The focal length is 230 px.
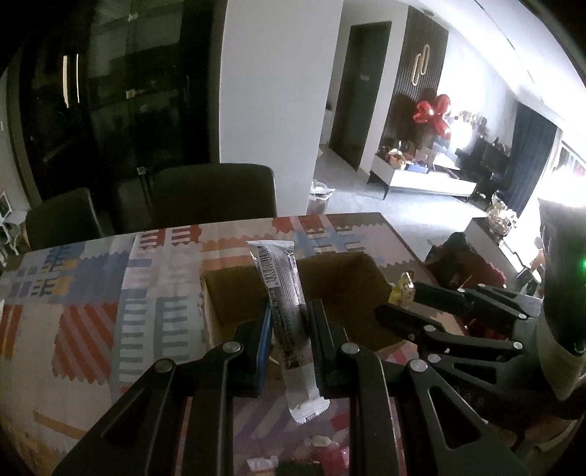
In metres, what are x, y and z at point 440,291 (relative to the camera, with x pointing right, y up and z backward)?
(0.120, -0.034, -0.150)

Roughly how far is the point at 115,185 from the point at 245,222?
1.26 meters

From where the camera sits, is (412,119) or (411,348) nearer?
(411,348)

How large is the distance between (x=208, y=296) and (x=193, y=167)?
1.506ft

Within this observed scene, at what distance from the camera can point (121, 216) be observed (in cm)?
131.1

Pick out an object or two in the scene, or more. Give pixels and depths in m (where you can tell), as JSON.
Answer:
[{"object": "long silver snack bar", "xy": [284, 293], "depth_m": 0.116}, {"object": "open cardboard box", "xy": [351, 289], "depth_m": 0.369}, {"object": "patterned tablecloth", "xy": [91, 293]}, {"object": "yellow packet", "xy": [403, 290], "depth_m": 0.155}]

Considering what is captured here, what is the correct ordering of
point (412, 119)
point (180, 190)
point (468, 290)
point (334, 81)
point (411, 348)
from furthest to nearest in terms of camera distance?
1. point (334, 81)
2. point (412, 119)
3. point (180, 190)
4. point (411, 348)
5. point (468, 290)

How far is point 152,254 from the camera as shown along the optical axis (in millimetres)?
465

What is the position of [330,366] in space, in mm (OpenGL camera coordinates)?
(15, -43, -73)

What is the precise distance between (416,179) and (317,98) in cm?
168.7

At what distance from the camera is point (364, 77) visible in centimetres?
223.5

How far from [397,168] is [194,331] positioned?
2.30 meters

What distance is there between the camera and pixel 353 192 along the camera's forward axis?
7.597 feet

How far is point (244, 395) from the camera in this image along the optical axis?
67 millimetres

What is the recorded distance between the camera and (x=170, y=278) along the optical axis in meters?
0.43

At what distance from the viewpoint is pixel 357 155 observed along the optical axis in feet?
9.06

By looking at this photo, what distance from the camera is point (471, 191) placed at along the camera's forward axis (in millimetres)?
2655

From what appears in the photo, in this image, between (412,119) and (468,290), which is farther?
(412,119)
